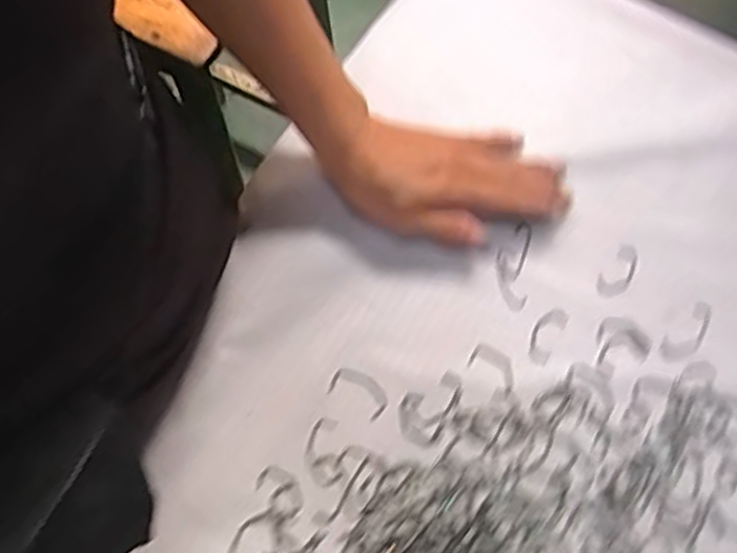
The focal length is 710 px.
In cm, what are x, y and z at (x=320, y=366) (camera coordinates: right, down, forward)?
(-3.0, 5.6, 44.4)

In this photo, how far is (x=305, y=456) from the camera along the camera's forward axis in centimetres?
42.7

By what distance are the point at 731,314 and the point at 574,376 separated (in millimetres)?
114

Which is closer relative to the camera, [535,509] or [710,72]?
[535,509]

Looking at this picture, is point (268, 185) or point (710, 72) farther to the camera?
point (710, 72)

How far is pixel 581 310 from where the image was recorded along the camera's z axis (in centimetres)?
46.0

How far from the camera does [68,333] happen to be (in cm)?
32.9

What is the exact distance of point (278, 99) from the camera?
43.6 centimetres

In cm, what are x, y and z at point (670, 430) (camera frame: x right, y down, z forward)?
(18.6, 9.5, 43.3)

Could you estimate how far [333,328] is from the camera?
450mm

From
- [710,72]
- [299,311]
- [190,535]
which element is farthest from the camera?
[710,72]

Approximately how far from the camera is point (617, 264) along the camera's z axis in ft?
1.543

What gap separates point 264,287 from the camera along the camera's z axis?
452 mm

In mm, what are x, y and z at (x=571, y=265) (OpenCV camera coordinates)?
(135, -7, 470)

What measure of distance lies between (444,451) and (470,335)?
0.074 metres

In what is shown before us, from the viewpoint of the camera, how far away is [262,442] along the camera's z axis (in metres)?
0.428

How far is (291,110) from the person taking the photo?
1.436ft

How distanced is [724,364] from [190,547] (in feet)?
1.129

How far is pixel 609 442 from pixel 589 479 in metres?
0.027

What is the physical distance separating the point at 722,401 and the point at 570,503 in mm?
118

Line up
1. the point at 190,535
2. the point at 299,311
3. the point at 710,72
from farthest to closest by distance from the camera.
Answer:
the point at 710,72 → the point at 299,311 → the point at 190,535

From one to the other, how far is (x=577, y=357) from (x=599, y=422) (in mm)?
42

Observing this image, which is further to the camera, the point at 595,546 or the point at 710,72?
the point at 710,72
